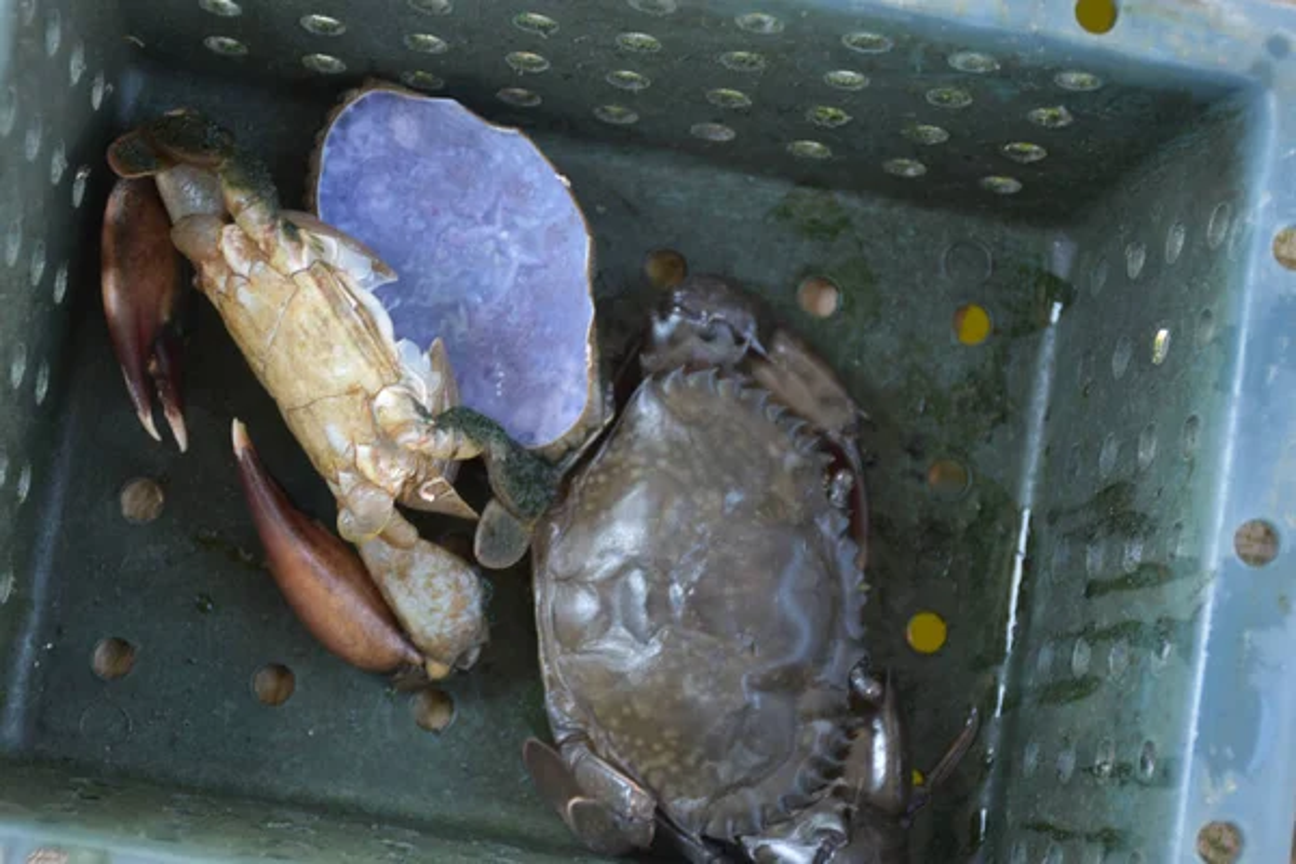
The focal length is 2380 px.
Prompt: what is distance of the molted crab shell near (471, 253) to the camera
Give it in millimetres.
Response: 683 mm.

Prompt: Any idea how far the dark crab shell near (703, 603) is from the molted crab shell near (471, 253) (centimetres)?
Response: 12.0 cm.

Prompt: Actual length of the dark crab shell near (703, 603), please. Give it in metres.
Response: 0.134 m.

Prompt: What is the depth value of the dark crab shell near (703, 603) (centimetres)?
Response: 67.1 cm.

